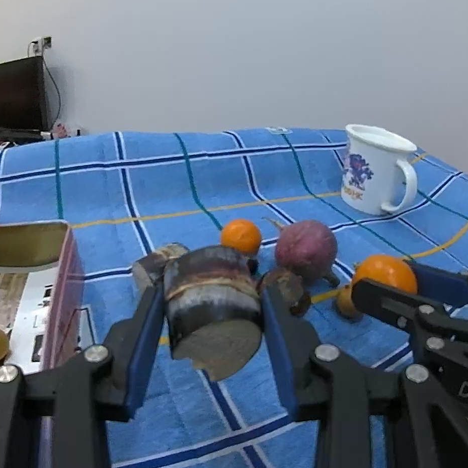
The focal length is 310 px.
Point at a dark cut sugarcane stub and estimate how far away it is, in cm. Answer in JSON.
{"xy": [214, 315], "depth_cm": 10.2}
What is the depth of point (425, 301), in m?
0.111
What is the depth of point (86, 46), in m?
1.330
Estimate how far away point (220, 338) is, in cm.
10.4
